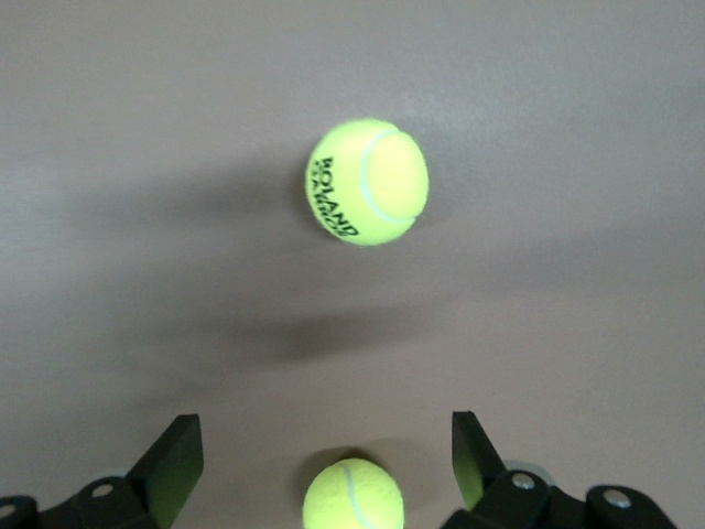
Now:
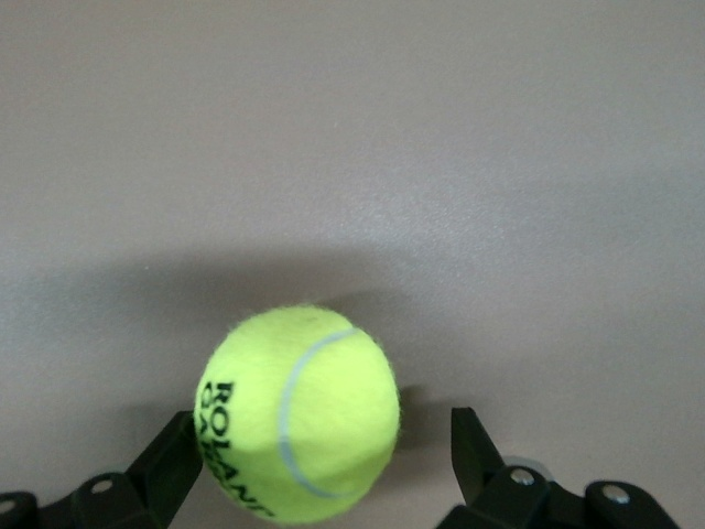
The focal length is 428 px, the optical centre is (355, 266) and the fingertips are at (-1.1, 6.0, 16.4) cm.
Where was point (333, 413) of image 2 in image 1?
[391, 172]
